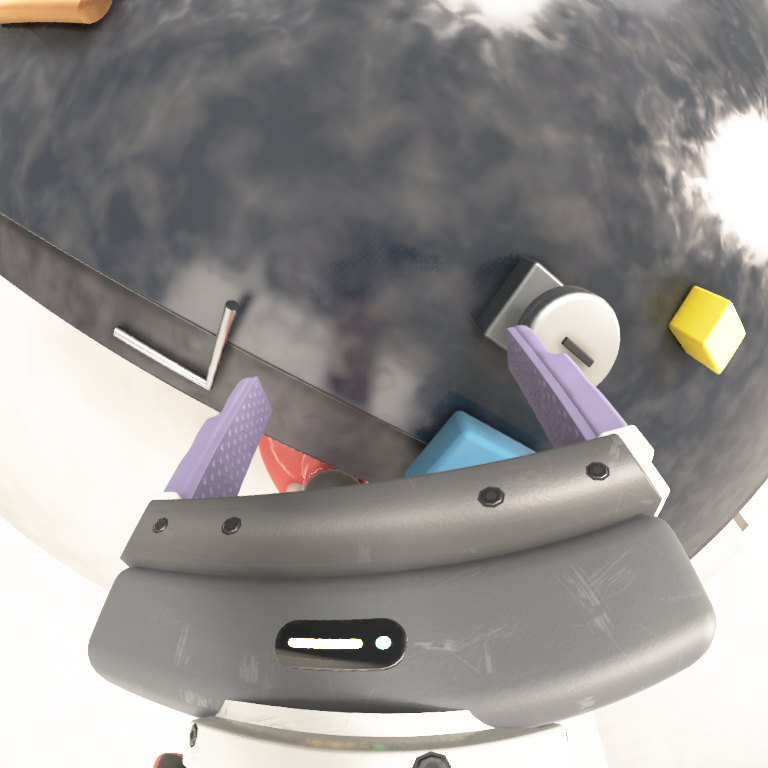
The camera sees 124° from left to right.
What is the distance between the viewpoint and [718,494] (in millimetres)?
375

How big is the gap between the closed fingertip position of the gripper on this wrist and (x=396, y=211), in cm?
11.5

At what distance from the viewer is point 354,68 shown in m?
0.157

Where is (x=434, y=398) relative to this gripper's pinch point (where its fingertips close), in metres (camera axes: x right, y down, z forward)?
(0.040, 0.017, 0.116)

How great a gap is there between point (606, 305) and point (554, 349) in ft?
0.130

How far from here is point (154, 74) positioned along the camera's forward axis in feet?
0.462

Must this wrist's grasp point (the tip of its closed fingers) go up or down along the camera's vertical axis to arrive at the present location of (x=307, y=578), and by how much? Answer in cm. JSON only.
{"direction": "down", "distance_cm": 3.8}

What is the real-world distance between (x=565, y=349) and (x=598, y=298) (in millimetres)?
34

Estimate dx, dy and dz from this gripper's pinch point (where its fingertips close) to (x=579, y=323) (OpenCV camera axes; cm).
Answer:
(10.5, -2.7, 1.4)

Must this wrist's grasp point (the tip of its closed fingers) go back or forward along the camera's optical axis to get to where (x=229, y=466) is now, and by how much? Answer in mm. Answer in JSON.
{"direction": "back", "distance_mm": 37}

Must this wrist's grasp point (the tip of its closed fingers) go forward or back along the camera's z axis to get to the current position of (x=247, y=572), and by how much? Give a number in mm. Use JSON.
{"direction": "back", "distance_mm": 99}

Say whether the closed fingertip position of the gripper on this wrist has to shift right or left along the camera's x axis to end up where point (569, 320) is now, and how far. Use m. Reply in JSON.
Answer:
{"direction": "right", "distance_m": 0.098}

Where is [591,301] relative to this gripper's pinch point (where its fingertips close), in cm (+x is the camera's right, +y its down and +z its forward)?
(11.0, -3.8, 0.8)

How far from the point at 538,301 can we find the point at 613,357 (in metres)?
0.059

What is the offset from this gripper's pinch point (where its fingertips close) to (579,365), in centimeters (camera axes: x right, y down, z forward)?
(11.1, -0.5, 2.6)

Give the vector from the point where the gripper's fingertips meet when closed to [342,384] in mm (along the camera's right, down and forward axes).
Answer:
(-30, 6, 108)

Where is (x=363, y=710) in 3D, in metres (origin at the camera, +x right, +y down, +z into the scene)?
(-0.003, 0.040, 0.031)

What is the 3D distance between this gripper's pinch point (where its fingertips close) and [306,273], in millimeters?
108

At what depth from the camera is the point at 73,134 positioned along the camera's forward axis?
0.489 feet

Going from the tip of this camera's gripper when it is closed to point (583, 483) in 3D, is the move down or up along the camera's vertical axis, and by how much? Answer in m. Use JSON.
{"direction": "down", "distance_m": 0.023}
